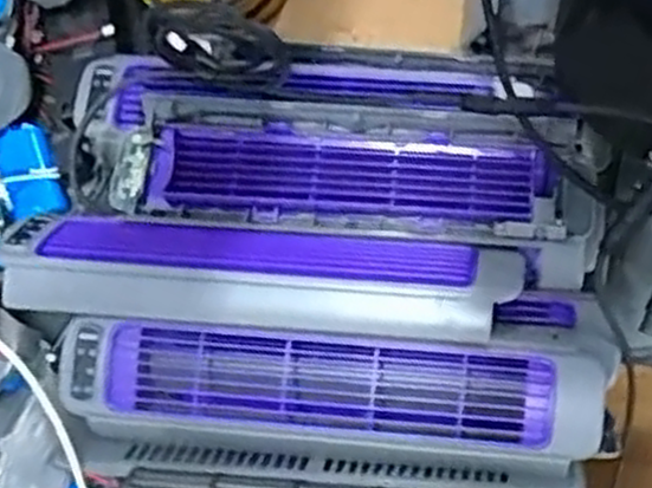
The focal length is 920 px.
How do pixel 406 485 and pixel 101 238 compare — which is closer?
pixel 406 485

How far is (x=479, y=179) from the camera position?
0.563 meters

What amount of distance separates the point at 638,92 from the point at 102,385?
33.2 centimetres

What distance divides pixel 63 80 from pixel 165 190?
0.140 m

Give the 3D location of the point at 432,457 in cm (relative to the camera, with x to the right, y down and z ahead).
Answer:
(6.1, 12.1, 51.1)

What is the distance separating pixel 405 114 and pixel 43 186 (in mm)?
260

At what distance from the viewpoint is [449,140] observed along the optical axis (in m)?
0.571

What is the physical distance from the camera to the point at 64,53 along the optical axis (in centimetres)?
68.2

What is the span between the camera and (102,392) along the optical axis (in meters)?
0.536

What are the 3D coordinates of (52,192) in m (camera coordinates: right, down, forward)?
(-0.182, -0.034, 0.669)

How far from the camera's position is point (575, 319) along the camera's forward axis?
0.517 m

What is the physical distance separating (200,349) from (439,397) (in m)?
0.139

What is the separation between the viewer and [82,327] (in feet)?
1.768

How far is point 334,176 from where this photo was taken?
22.86 inches

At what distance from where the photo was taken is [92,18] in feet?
2.266

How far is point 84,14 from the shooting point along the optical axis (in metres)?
0.689

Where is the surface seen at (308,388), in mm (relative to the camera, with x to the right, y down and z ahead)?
(-8, 81, 517)

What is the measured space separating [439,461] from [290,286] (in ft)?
0.427

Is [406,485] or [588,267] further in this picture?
[588,267]

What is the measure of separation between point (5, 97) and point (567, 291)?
40.7cm
